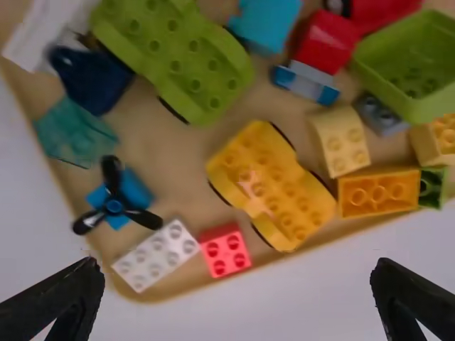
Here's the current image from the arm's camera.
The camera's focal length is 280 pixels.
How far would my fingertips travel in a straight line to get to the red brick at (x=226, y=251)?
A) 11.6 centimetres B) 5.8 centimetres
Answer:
A
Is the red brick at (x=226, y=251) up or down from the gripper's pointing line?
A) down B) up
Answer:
A
